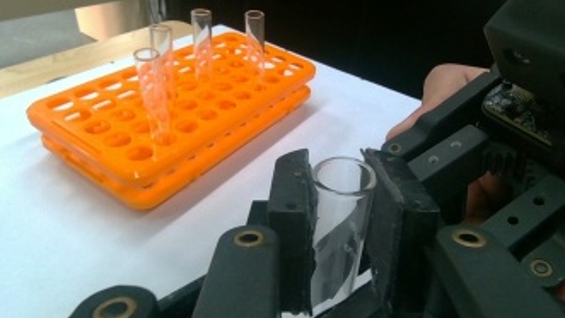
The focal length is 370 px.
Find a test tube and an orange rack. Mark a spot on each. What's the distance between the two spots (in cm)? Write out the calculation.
Test tube: pixel (198, 14), depth ~ 28.1 cm
Orange rack: pixel (91, 120), depth ~ 27.4 cm
Gap in the image plane ~ 11.3 cm
Depth gap = 28.1 - 27.4 = 0.7 cm
Straight-line distance = sqrt(gap in the image plane**2 + depth gap**2) = sqrt(11.3**2 + 0.7**2) = 11.3 cm
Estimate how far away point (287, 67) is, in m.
0.385
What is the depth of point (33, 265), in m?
0.234
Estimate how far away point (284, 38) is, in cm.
127.0
